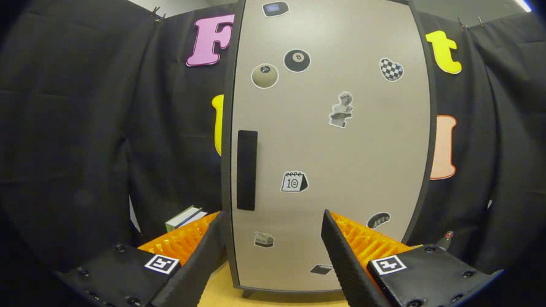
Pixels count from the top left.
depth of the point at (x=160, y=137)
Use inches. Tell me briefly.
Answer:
The depth of the point at (x=160, y=137) is 32.8 in.
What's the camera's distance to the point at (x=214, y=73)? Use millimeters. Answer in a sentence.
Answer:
From the viewpoint of this photo, the point at (x=214, y=73) is 777 mm away.
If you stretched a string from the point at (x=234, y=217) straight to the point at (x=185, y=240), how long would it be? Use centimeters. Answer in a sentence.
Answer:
In the real scene, the point at (x=234, y=217) and the point at (x=185, y=240) are separated by 26.5 cm, point to point.
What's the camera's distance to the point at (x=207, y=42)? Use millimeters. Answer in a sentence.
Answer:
The distance from the camera to the point at (x=207, y=42) is 774 mm.
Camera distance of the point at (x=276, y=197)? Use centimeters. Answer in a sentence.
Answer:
In camera coordinates, the point at (x=276, y=197) has a depth of 34.0 cm.
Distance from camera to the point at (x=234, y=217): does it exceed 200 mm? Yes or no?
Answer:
yes
